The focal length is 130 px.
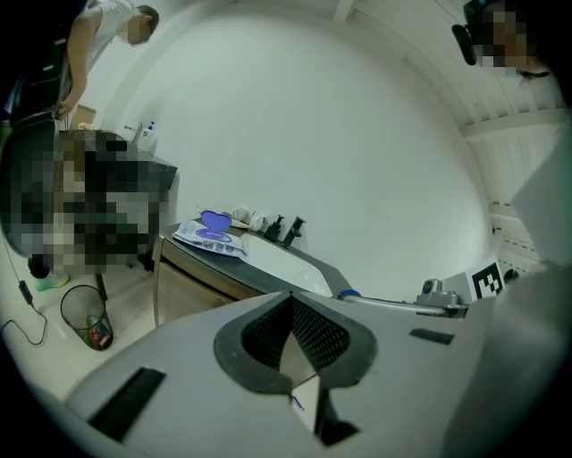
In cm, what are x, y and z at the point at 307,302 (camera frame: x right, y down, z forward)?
(1.4, 5.4, 8.8)

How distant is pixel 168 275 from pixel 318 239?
72.2 cm

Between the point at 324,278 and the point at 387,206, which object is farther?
the point at 387,206

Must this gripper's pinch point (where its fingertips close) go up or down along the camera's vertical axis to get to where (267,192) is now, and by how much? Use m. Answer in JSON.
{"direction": "up", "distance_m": 0.244}

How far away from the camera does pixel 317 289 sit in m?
0.537

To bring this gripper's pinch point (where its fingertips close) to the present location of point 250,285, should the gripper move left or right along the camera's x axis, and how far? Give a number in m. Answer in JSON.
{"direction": "left", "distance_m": 0.104}

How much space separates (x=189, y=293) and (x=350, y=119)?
1110 mm

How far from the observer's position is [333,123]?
64.4 centimetres

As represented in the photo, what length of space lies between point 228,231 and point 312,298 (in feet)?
1.745

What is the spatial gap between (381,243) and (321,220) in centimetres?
45.8

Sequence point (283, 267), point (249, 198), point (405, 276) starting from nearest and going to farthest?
point (283, 267), point (249, 198), point (405, 276)

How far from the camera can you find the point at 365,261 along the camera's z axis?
82.5 centimetres

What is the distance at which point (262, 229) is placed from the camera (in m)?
0.770

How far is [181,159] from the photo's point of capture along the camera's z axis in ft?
2.164

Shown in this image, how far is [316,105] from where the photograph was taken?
619mm

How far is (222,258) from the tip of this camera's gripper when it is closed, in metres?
0.313

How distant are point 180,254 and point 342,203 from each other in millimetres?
775

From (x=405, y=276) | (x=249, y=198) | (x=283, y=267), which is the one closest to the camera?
(x=283, y=267)

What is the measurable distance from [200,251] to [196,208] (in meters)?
0.552

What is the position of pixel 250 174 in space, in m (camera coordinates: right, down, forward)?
(-0.208, -0.290, 0.705)

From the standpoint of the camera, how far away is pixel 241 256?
1.311 feet

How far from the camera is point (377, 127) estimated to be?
633 millimetres

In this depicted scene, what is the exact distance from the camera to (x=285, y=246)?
74.9 cm

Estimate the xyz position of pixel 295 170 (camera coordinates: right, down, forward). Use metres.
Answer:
(0.039, -0.312, 0.706)

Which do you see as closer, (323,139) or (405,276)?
(323,139)

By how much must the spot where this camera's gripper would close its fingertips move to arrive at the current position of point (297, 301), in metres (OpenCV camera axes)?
(-0.001, 0.003, -0.016)
